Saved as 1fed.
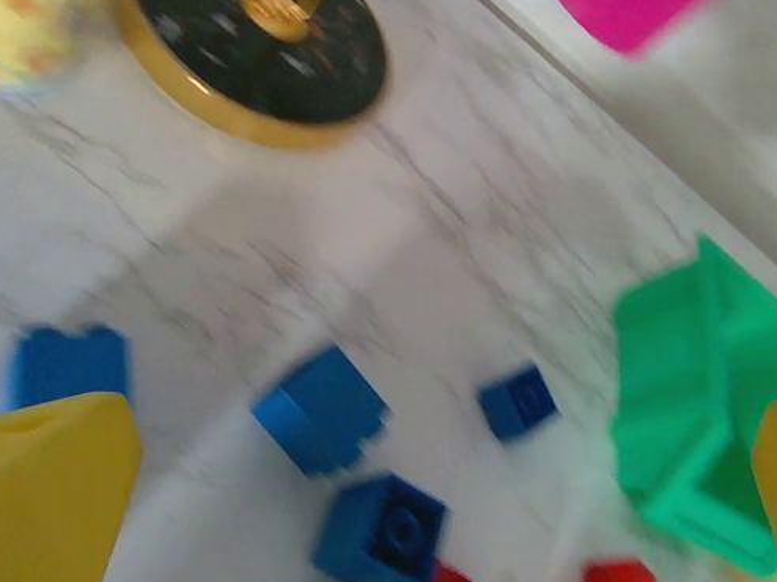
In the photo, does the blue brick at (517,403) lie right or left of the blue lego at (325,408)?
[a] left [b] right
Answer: [b]
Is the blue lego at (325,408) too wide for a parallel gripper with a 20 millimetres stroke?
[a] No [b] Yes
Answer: [b]
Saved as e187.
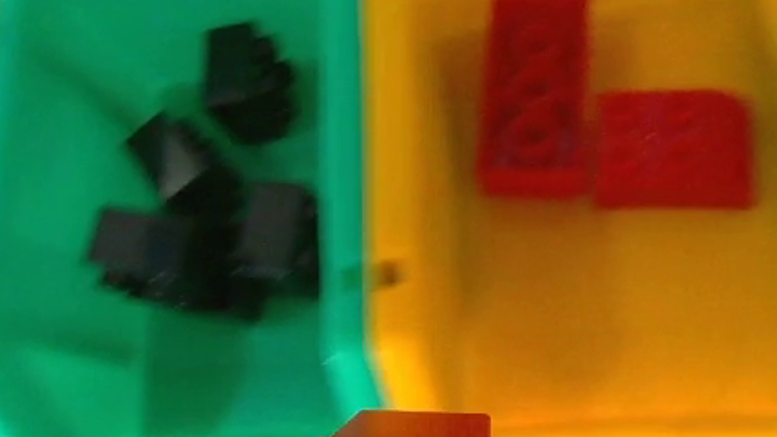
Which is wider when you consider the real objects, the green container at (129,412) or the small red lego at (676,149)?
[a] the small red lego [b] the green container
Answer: [b]
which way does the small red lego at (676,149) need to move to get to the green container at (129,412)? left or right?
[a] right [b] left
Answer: [b]
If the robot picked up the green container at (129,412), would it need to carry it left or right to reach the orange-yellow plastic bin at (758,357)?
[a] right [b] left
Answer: [a]
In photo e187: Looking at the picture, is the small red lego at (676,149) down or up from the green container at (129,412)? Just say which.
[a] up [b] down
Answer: [a]
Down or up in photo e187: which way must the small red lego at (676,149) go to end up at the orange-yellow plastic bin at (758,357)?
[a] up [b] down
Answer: [b]
